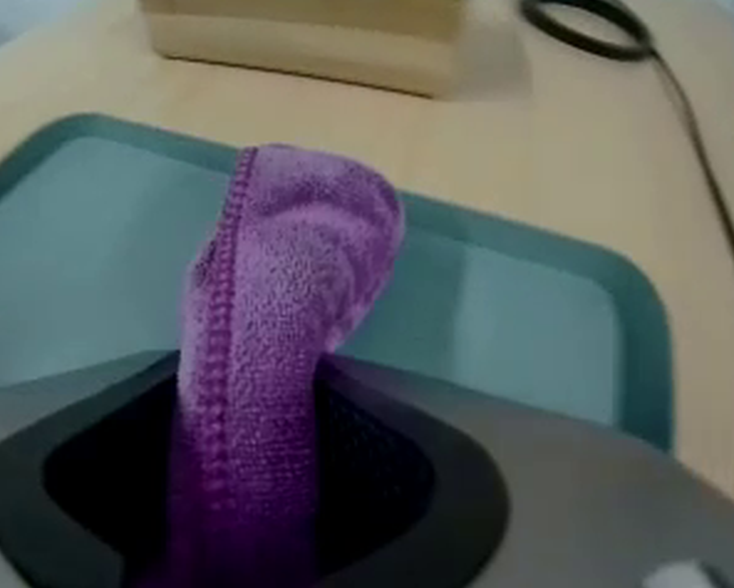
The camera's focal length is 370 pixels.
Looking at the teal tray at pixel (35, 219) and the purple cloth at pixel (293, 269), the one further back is the teal tray.
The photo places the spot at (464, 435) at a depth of 71 mm.
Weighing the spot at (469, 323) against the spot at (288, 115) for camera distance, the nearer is the spot at (469, 323).
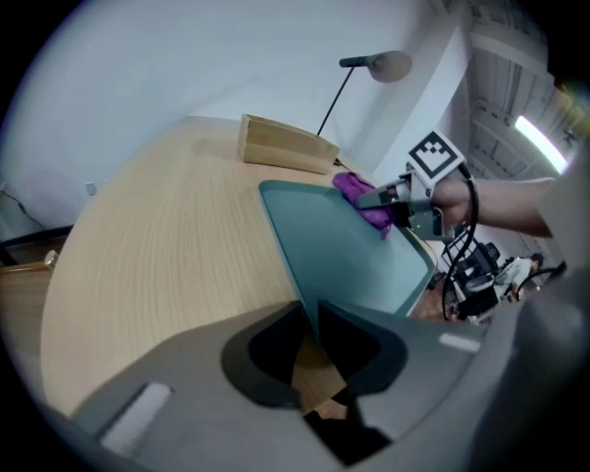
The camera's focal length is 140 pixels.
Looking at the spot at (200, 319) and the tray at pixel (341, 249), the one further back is the tray at pixel (341, 249).
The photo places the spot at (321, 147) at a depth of 290 mm.
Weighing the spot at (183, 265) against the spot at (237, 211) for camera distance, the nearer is the spot at (183, 265).
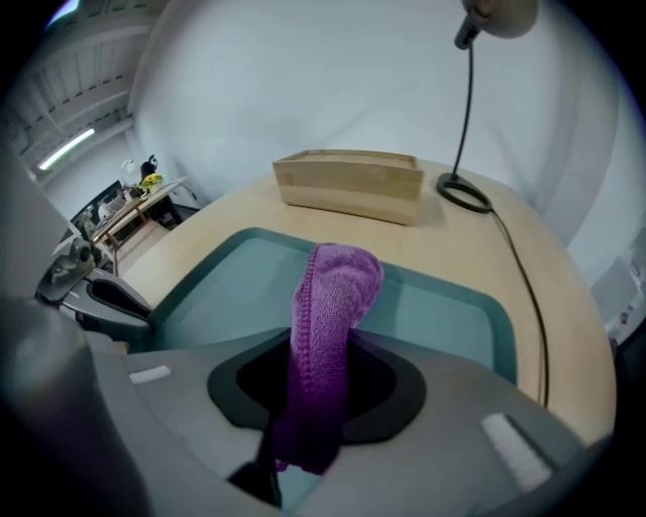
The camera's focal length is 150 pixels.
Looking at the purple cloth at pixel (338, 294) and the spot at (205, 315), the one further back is the spot at (205, 315).
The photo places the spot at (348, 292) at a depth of 92 mm.
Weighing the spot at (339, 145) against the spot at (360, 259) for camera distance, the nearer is the spot at (360, 259).
